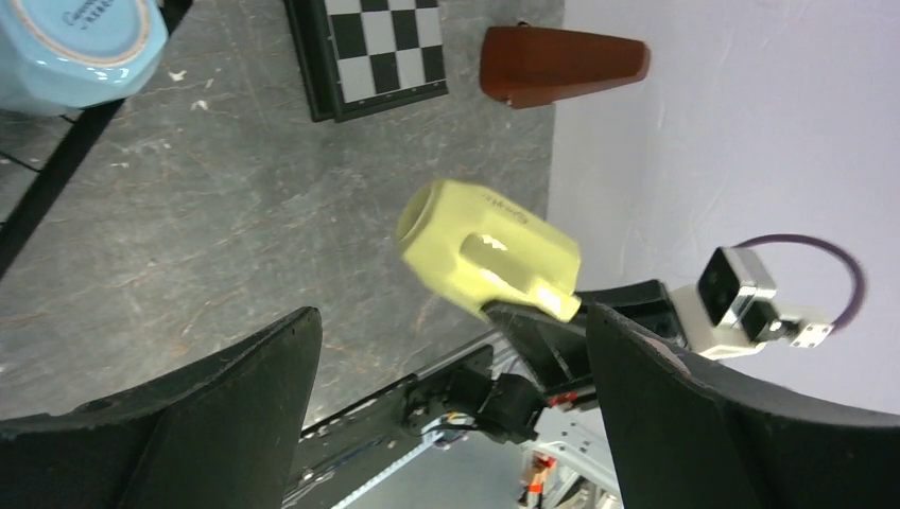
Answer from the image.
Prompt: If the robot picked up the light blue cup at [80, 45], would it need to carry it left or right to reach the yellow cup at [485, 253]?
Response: right

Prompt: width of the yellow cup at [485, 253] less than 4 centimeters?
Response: no

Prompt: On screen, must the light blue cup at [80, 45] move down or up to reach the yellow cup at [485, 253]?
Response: down

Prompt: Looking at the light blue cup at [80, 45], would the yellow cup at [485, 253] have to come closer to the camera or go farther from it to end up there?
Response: closer

